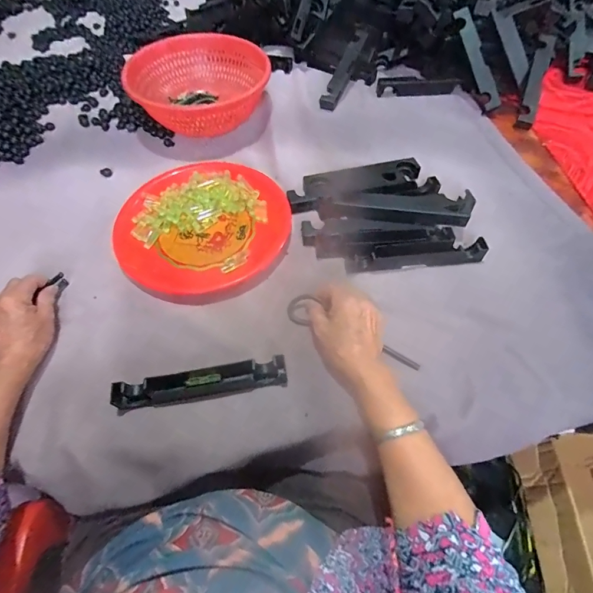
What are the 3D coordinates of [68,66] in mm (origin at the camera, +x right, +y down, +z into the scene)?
(-516, -520, 835)

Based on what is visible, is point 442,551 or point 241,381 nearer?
point 442,551

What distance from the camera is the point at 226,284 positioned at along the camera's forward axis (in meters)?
0.522

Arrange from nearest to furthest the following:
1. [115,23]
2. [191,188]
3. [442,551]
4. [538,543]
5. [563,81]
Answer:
[442,551], [191,188], [538,543], [563,81], [115,23]

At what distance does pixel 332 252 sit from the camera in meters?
0.547

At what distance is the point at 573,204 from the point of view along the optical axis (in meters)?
0.607

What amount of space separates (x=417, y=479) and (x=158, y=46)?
838mm

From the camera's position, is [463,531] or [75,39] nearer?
[463,531]

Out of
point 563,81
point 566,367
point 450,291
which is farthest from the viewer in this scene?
point 563,81

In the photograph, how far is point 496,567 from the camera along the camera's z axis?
0.317m

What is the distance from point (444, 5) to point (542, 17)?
19.7cm

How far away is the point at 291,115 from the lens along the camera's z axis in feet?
2.422

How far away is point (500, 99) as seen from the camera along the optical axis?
71.4cm

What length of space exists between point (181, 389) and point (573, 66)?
3.330 ft

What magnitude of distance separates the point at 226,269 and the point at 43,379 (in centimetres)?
26.3

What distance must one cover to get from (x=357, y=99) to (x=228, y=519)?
0.772 meters

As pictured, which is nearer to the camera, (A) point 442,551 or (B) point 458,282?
(A) point 442,551

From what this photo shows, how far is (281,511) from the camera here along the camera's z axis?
1.337 ft

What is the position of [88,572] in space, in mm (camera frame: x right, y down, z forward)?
(-206, 273, 372)

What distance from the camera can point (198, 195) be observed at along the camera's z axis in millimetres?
599

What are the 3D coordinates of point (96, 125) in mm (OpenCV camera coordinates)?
(-406, -347, 751)

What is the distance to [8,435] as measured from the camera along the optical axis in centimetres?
40.6

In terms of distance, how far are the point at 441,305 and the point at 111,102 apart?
802 millimetres
